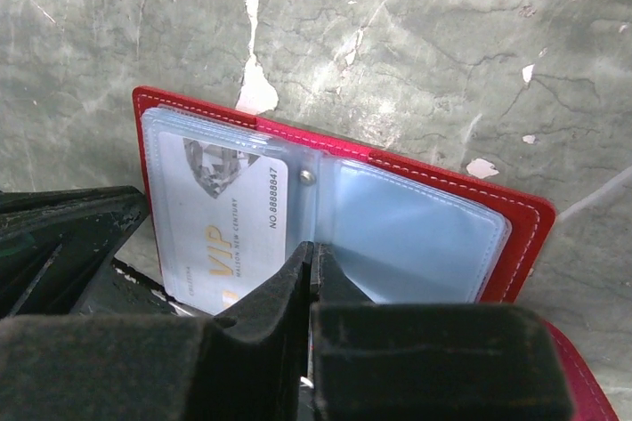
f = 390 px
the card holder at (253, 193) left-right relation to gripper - Left
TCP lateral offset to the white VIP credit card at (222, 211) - 37 millimeters left
